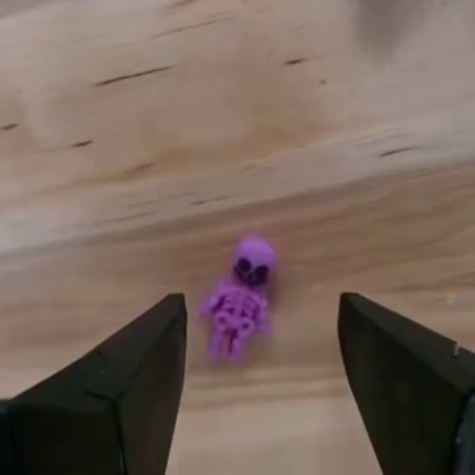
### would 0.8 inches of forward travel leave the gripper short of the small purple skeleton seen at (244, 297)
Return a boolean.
false

